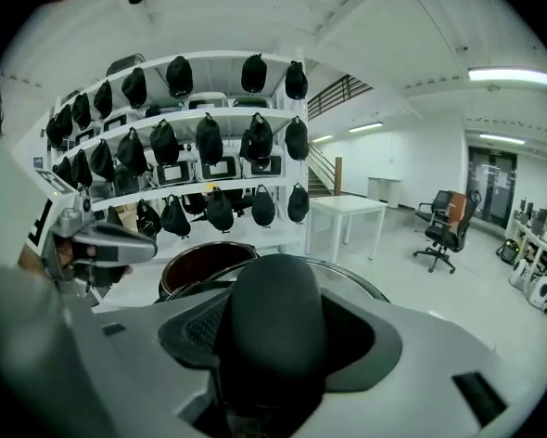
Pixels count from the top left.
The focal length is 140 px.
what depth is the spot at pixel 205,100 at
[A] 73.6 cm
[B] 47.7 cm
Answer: [A] 73.6 cm
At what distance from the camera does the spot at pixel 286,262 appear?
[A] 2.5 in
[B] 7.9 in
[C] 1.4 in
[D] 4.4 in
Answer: [D] 4.4 in
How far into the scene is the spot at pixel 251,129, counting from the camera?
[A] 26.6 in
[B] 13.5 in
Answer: [A] 26.6 in
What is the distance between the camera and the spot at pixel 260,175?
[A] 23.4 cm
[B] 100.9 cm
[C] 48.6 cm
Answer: [B] 100.9 cm
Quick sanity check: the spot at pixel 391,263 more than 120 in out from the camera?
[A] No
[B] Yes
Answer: [A] No
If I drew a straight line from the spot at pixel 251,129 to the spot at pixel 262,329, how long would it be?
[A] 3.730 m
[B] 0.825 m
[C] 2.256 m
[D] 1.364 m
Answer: [B] 0.825 m
